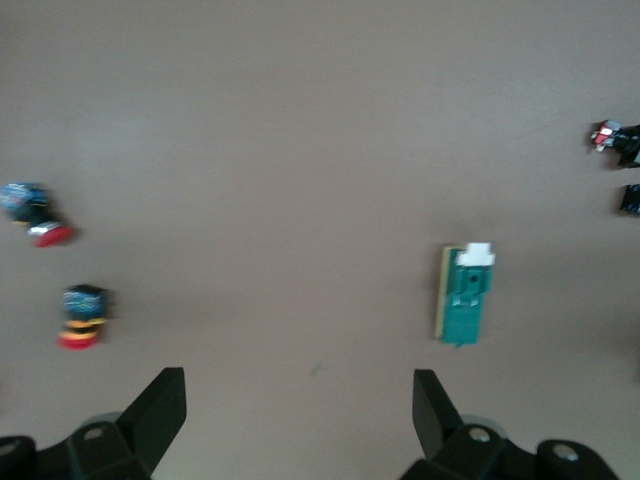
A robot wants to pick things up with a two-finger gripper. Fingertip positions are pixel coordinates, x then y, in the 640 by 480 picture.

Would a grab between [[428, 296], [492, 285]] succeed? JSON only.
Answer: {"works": true}

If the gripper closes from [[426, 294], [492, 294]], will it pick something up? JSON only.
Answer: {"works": true}

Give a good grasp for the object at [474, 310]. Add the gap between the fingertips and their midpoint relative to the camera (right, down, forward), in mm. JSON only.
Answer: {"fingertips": [[426, 290], [493, 290]], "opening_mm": 85, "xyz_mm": [171, 58, 484]}

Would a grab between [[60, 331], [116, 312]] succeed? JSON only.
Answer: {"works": true}

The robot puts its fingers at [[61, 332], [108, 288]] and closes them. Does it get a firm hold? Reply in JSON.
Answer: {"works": true}

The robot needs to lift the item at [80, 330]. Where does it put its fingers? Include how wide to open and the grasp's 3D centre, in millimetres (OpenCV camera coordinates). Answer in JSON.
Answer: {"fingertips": [[61, 305], [118, 313]], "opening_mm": 72, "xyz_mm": [-294, 83, 486]}

